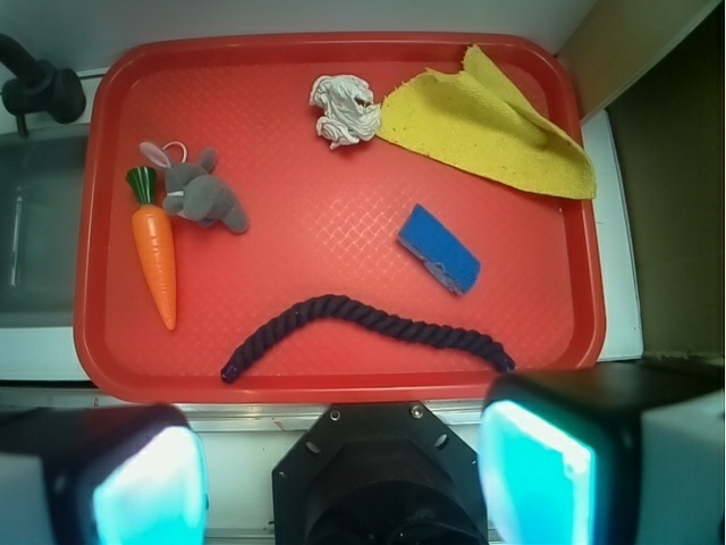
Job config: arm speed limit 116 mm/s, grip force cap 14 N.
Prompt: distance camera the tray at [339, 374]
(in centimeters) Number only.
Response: 28.4

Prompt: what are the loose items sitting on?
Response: They're on a red tray with a textured surface.

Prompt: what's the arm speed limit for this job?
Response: 116 mm/s

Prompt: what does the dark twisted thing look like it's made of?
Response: braided cord or fabric rope

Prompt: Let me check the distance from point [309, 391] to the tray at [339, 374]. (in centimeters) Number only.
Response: 2.7

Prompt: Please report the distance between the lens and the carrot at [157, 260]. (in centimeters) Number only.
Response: 27.1

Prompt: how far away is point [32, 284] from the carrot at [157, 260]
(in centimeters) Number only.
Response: 12.6

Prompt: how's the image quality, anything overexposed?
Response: The items are fairly clear, but the bright cyan areas on the gripper at the bottom are blown out.

